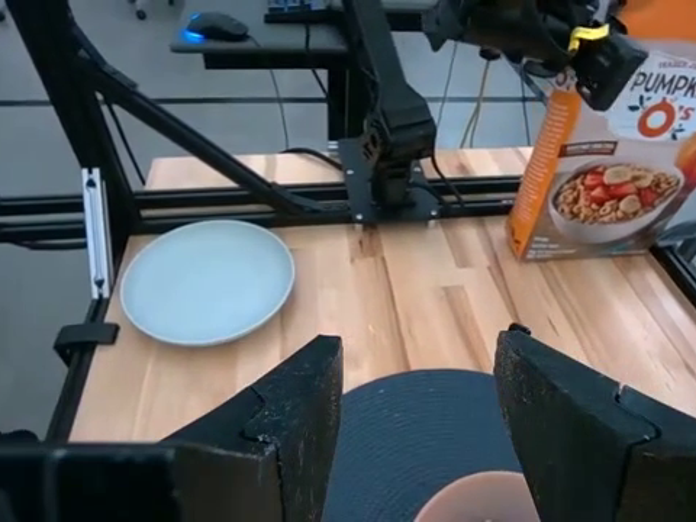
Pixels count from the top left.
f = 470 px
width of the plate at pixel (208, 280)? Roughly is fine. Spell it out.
twenty centimetres
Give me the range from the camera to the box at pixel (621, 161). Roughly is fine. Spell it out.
fifty-three centimetres
